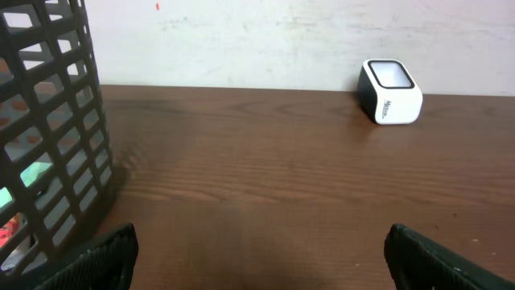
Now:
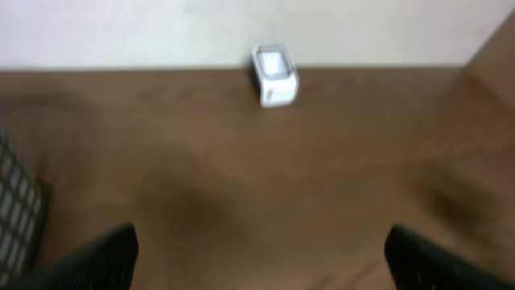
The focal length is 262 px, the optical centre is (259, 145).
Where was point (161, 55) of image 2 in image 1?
[260, 73]
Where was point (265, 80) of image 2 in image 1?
[380, 89]
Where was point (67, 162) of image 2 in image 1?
[151, 153]
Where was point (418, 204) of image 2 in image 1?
out of view
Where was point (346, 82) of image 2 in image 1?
[486, 110]
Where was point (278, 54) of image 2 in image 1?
[394, 65]
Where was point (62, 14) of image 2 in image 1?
[180, 30]
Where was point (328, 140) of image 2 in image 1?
[482, 166]
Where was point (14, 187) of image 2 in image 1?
[88, 135]
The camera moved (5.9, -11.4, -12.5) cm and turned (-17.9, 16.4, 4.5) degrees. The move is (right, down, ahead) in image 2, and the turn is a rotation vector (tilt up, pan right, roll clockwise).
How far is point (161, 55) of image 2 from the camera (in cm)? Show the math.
In image 1: (260, 73)
Lens distortion: small
Without the rotation = (260, 73) rotated by (17.9, -16.4, -4.5) degrees = (166, -30)
Disparity in y = -30 - 55 = -85 px
Pixels from centre = -30 - 145 = -175 px
Depth = (focal length × move down - pixels from centre × move ahead) / disparity = (262 × (-11.4) - (-175) × (-12.5)) / (-85) = (-2986.8 - 2187.5) / (-85) = -5174.3 / (-85) = 60.9 cm
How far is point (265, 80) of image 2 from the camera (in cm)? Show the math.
In image 1: (380, 89)
Lens distortion: small
Without the rotation = (380, 89) rotated by (17.9, -16.4, -4.5) degrees = (298, -4)
Disparity in y = -4 - 80 = -84 px
Pixels from centre = -4 - 145 = -149 px
Depth = (focal length × move down - pixels from centre × move ahead) / disparity = (262 × (-11.4) - (-149) × (-12.5)) / (-84) = (-2986.8 - 1862.5) / (-84) = -4849.3 / (-84) = 57.7 cm
